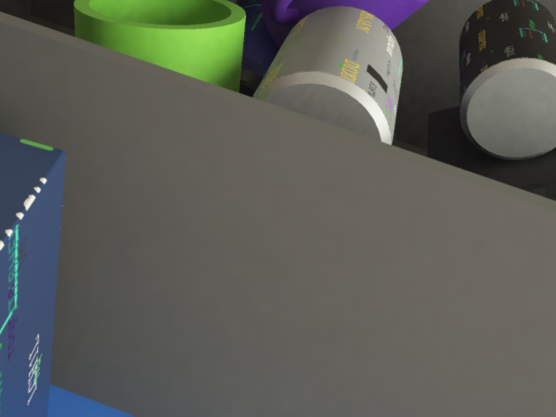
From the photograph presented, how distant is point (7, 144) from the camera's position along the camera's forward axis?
0.241 metres

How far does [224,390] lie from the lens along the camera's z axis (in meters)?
0.355

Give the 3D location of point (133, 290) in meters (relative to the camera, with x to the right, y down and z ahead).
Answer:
(-0.070, 0.040, 0.325)

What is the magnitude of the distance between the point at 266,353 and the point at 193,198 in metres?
0.093

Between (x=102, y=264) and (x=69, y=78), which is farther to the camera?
(x=102, y=264)

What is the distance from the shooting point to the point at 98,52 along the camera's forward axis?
254 millimetres

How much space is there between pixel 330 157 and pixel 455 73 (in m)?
0.422

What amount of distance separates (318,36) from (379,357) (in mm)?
164

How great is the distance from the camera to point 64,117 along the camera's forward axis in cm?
27.3

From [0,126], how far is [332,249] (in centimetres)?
15.0

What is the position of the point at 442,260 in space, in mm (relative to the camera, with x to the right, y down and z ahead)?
(65, 21, 274)

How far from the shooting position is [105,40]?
0.330 meters

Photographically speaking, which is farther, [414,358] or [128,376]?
[128,376]

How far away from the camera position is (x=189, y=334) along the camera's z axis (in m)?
0.335

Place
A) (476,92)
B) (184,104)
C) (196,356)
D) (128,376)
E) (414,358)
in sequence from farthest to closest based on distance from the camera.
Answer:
(476,92) → (128,376) → (196,356) → (414,358) → (184,104)

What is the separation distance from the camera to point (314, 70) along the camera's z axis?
0.312 metres

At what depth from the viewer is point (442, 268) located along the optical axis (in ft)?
0.907

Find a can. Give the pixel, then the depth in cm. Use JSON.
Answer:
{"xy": [515, 80], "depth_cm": 39.4}
